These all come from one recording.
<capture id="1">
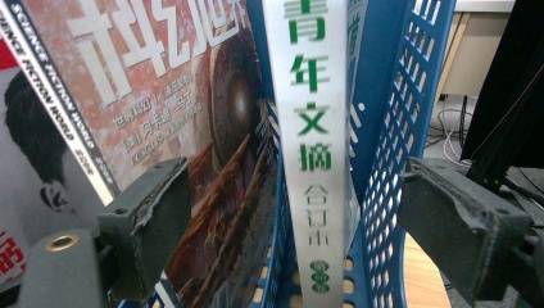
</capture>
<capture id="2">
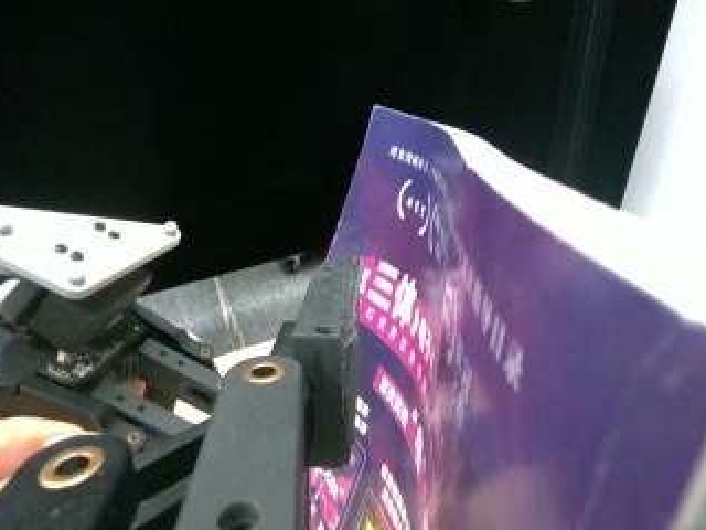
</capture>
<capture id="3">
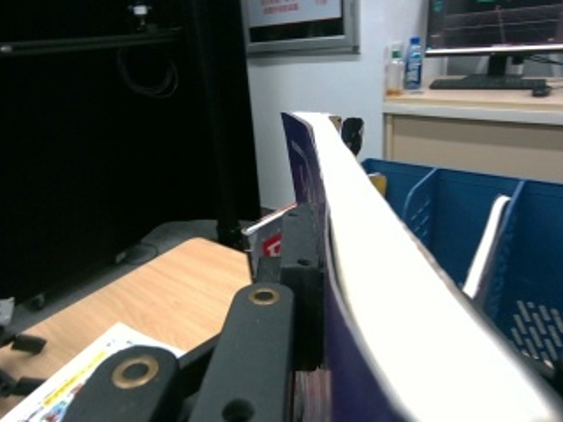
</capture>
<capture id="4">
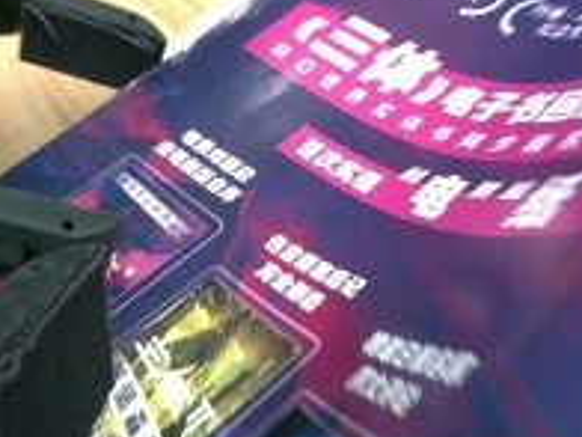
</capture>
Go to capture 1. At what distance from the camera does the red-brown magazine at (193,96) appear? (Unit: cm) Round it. 15 cm
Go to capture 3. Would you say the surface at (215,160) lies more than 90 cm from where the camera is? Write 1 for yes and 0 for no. 1
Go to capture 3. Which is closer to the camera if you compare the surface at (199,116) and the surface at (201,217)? the surface at (199,116)
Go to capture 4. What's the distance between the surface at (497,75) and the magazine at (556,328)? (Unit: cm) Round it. 7 cm
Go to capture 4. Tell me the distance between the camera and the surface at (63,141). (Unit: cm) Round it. 19 cm
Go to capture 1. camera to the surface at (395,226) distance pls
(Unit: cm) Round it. 19 cm
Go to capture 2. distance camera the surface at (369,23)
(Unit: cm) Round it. 123 cm
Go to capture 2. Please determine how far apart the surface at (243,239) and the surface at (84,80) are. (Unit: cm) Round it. 56 cm
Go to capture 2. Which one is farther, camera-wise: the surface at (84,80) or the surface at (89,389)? the surface at (84,80)
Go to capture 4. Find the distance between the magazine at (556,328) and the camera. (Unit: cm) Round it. 12 cm
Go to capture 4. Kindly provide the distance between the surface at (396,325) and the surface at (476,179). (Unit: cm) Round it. 4 cm
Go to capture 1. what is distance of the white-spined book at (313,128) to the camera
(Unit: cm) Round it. 7 cm
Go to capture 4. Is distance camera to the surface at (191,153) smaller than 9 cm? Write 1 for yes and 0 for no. 0
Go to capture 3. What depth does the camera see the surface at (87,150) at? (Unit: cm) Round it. 157 cm
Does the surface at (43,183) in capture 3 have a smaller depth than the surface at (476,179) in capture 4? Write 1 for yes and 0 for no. 0
